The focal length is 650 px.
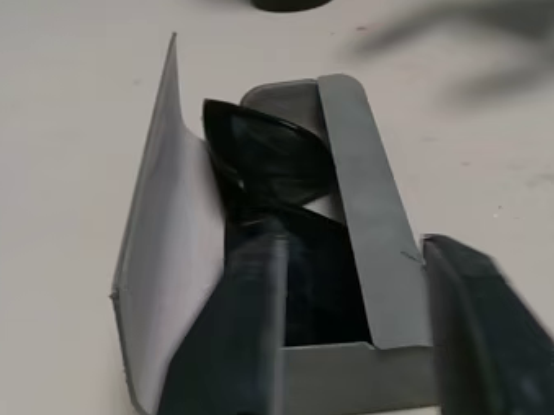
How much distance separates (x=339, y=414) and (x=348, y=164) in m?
0.086

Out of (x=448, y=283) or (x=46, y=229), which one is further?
(x=46, y=229)

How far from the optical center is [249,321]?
92 mm

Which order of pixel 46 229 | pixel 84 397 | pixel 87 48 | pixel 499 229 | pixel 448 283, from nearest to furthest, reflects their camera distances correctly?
pixel 448 283 → pixel 84 397 → pixel 499 229 → pixel 46 229 → pixel 87 48

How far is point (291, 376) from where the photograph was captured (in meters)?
0.168

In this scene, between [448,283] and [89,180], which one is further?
[89,180]

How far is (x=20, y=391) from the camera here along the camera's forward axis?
0.644 ft

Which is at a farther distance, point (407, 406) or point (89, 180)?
point (89, 180)

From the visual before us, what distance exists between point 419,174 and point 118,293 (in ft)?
0.485

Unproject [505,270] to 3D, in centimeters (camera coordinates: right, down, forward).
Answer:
(7.5, 2.1, 20.9)

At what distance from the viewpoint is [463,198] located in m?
0.242

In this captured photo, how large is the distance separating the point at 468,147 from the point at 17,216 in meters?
0.192

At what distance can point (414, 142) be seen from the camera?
0.904 ft

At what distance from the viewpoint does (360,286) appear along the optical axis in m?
0.182

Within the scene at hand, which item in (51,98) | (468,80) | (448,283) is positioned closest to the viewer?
(448,283)

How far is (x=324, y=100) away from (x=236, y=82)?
9.8 centimetres

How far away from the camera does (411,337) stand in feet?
0.538

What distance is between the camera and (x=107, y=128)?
321mm

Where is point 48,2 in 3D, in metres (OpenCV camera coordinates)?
(-0.177, -0.159, 0.493)

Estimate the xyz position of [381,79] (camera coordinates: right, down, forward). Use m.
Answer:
(0.054, -0.066, 0.326)

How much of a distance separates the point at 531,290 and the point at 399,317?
5.8 cm

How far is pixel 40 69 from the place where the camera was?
15.40 inches
